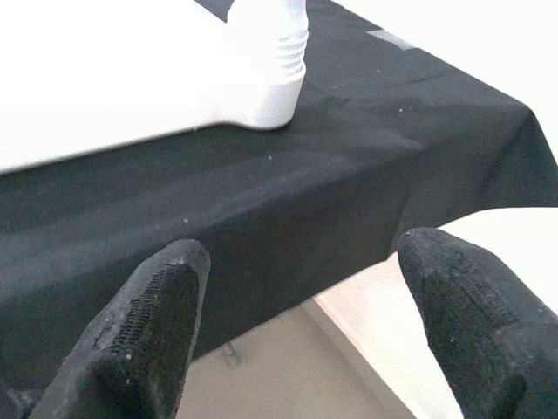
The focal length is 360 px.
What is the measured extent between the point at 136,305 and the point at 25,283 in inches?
5.17

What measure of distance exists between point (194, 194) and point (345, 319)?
72.1cm

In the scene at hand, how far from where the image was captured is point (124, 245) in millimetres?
182

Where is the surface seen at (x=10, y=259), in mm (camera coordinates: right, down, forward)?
(-129, 23, 166)

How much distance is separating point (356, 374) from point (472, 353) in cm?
87.5

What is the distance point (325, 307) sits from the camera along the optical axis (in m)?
0.901

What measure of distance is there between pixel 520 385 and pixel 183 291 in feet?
0.216

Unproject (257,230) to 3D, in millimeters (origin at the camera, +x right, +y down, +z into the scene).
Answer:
(-16, 13, 224)

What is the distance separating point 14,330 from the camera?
16.3 centimetres

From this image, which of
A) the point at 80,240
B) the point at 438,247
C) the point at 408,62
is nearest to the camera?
the point at 438,247

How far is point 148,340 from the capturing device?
2.51 inches

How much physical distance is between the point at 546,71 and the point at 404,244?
408 millimetres

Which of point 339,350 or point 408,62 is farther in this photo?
point 339,350

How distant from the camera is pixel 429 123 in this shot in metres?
0.321

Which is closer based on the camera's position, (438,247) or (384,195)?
(438,247)

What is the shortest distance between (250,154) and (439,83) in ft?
0.854

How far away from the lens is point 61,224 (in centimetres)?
18.5

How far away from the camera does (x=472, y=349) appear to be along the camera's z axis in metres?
0.066

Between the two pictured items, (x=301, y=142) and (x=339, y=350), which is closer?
(x=301, y=142)

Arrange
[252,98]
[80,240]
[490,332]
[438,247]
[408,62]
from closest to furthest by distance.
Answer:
[490,332] → [438,247] → [80,240] → [252,98] → [408,62]

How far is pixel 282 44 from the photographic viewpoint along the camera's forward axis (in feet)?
0.729

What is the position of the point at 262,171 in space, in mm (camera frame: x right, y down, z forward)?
(-13, -26, 238)

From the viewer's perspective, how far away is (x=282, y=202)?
0.744 ft
